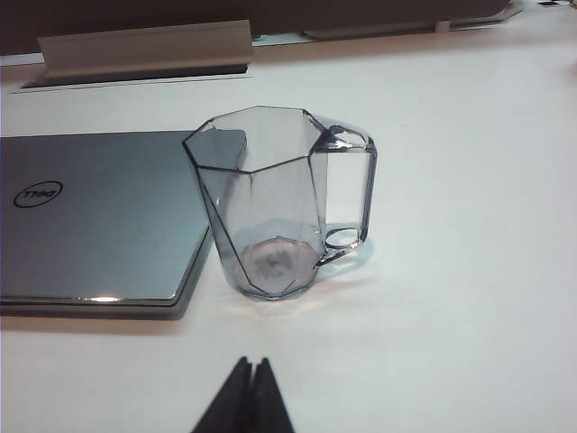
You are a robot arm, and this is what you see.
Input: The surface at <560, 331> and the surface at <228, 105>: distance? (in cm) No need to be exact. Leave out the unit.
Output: 44
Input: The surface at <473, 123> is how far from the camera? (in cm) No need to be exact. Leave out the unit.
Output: 43
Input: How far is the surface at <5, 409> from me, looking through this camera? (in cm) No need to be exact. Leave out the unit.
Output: 22
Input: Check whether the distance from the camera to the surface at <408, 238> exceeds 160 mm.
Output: yes
